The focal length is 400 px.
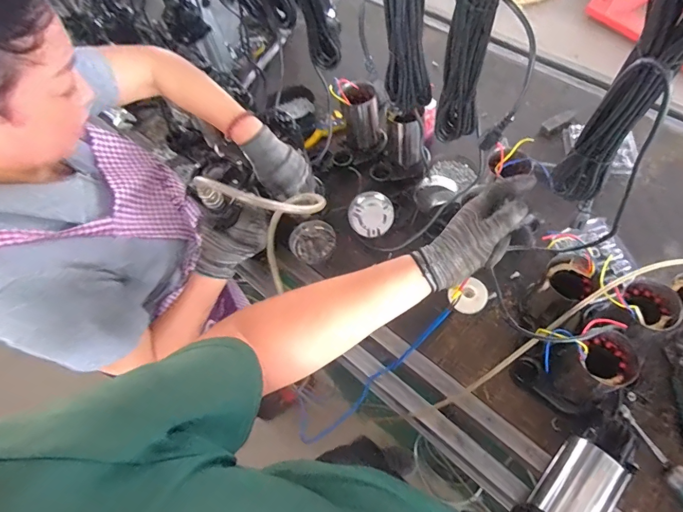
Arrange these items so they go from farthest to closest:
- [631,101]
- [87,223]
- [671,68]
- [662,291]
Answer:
[662,291]
[87,223]
[631,101]
[671,68]

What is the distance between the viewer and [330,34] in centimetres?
75.3

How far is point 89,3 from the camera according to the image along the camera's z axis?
1.080 m

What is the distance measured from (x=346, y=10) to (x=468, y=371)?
47.91 inches

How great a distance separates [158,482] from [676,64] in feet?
1.718

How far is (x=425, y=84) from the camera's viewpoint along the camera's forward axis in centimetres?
63.9

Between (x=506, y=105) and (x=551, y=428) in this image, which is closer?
(x=551, y=428)

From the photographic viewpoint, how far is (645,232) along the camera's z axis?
33.63 inches

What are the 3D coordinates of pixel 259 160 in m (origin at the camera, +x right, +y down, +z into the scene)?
(-0.136, -0.162, 0.699)

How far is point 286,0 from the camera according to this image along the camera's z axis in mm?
772

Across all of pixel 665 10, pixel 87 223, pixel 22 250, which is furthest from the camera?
pixel 87 223

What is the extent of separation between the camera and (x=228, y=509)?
0.233 metres

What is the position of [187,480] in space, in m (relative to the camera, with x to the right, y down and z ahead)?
(-0.085, 0.126, 0.234)

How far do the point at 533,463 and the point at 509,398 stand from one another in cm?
11.2

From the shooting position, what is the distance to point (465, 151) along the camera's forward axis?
0.971m

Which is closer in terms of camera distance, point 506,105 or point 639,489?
point 639,489

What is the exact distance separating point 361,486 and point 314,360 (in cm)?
14.2

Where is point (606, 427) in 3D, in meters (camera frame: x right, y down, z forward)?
(0.430, 0.280, 0.602)

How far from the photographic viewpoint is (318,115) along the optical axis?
1.131 metres

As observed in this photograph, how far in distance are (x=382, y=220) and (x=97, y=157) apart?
0.549 m

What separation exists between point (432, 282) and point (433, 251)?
3.8 centimetres

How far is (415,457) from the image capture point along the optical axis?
136.1cm

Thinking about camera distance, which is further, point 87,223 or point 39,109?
point 87,223
